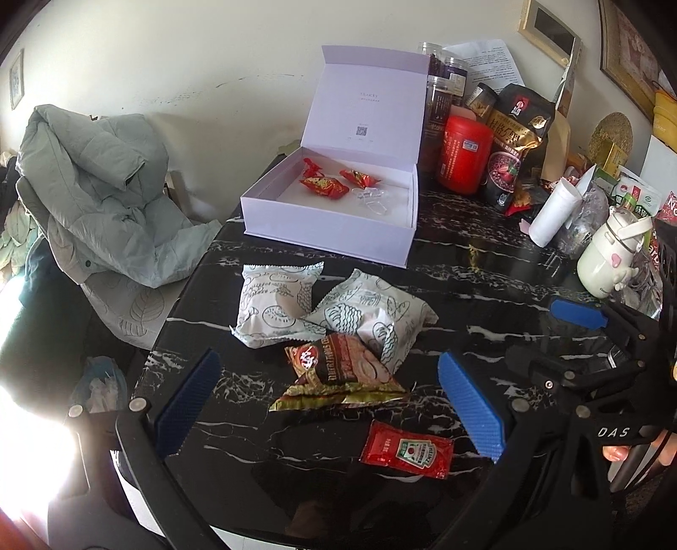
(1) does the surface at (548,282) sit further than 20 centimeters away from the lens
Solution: Yes
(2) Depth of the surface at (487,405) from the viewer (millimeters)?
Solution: That's 64 millimeters.
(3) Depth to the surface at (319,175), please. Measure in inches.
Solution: About 18.3 inches.
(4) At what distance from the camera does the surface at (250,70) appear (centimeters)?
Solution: The camera is 52.4 centimeters from the surface at (250,70).
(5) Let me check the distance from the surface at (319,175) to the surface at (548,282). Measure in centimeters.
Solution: Looks like 44.9 centimeters.
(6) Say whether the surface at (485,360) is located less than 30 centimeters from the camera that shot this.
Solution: Yes
